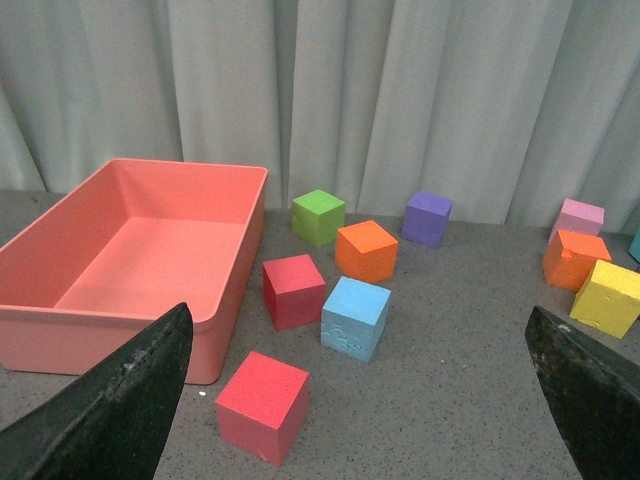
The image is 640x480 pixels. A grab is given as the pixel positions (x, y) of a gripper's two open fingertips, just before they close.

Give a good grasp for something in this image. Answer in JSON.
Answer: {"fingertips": [[315, 324], [388, 310]]}

